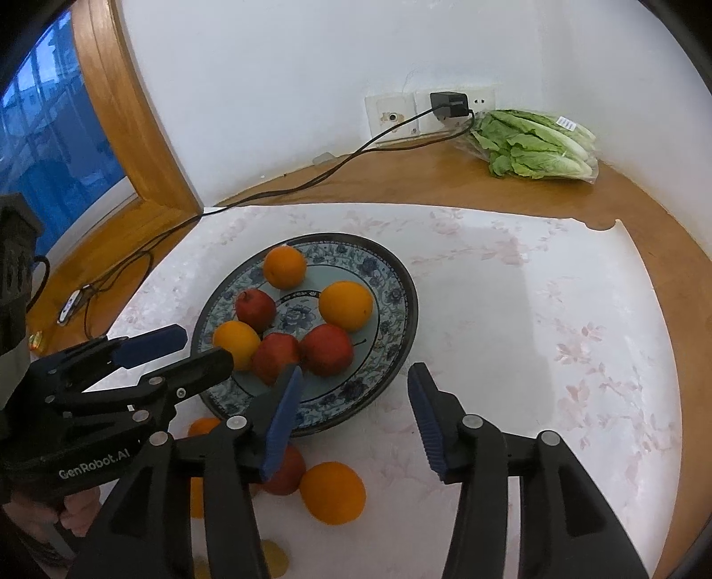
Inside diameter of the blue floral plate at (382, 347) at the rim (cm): 16.3
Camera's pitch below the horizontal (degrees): 46
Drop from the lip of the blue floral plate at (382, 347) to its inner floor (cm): 1.4
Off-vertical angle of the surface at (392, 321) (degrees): 66
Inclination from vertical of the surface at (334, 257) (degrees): 68
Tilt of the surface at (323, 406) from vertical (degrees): 65
